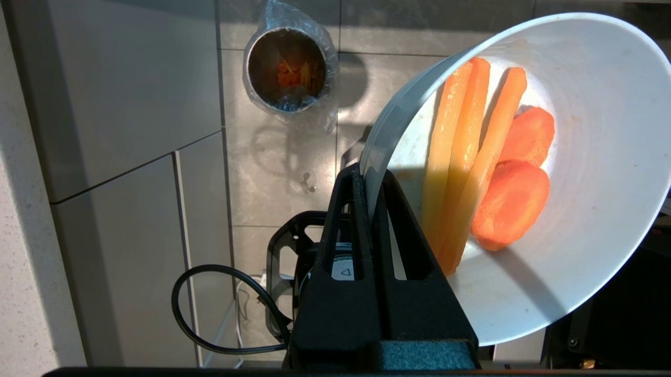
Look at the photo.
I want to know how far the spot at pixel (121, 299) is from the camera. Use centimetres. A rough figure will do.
54 centimetres
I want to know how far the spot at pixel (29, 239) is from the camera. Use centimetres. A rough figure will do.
35 centimetres
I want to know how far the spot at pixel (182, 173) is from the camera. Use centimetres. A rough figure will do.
76 centimetres
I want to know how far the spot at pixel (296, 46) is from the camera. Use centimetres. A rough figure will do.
91 centimetres
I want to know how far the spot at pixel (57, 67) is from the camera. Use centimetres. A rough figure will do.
40 centimetres
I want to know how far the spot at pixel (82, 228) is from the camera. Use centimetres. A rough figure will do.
45 centimetres
